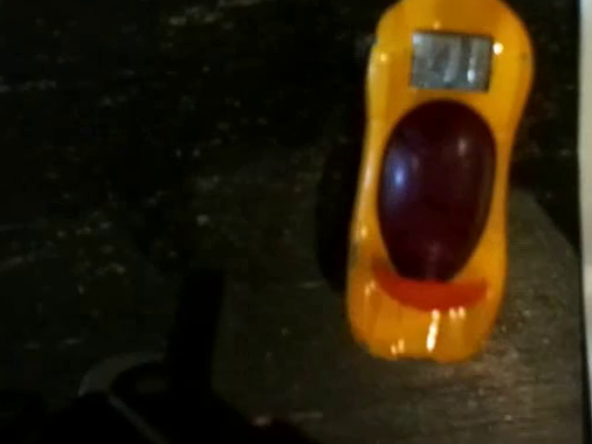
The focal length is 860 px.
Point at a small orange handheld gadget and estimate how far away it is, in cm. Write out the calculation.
Location: (454, 54)
Edge pixels: (360, 160), (508, 180)
Span in the image = sqrt((508 - 360)**2 + (180 - 160)**2) = 149 px
Physical span ~ 2.8 cm
Distance = focal length * physical span / span in the image = 860 * 2.8 / 149 = 16.2 cm
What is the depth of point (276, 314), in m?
0.184
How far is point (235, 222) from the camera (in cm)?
17.8
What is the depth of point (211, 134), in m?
0.172
